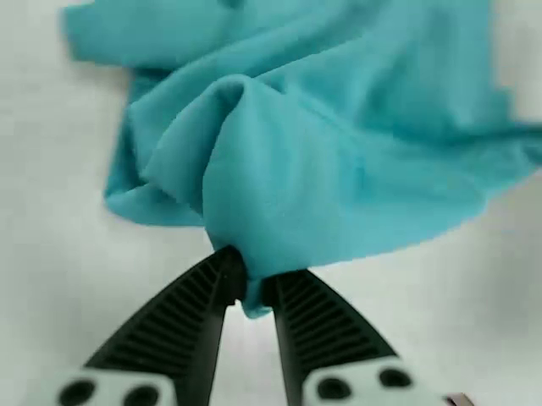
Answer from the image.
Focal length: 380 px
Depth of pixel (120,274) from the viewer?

It's about 23.3 centimetres away.

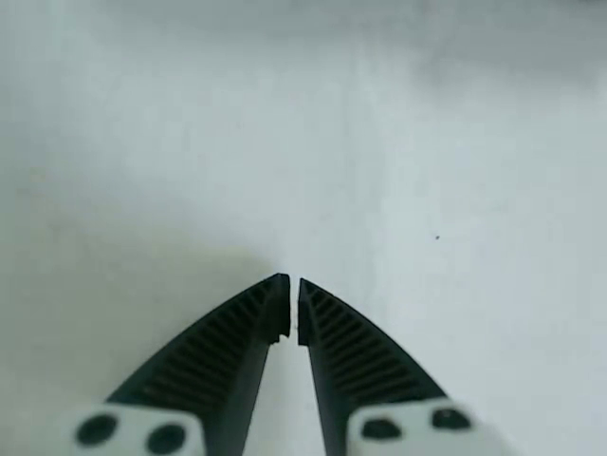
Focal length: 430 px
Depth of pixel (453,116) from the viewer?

It's about 14.2 centimetres away.

